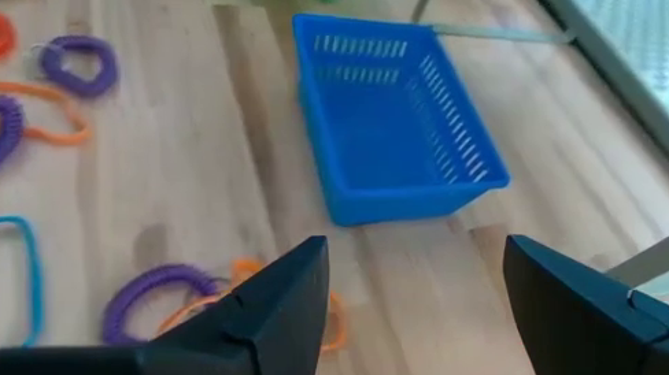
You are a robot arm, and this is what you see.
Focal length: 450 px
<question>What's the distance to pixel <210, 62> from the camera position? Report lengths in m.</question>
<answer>0.344 m</answer>
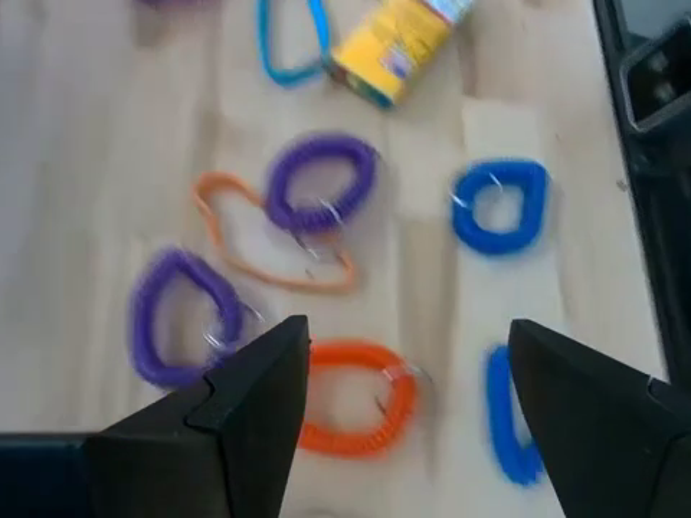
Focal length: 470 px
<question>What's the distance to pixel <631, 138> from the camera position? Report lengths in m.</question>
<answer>0.249 m</answer>
